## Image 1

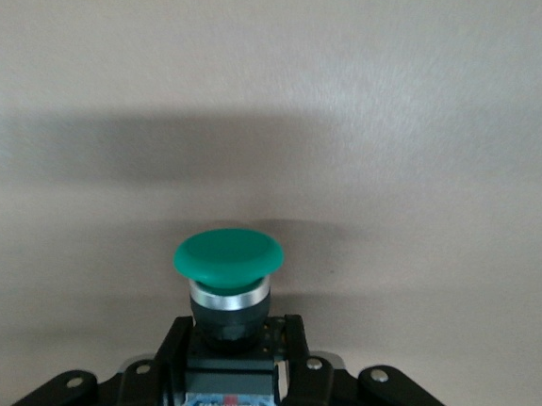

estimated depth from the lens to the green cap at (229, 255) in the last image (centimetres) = 12.4
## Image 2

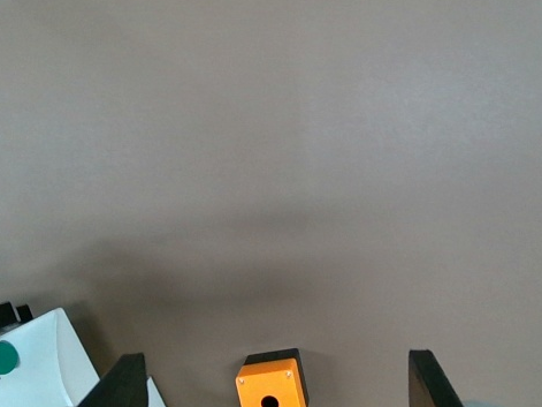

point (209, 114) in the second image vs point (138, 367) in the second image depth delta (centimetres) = 42.9
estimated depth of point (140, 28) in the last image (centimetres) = 58.2
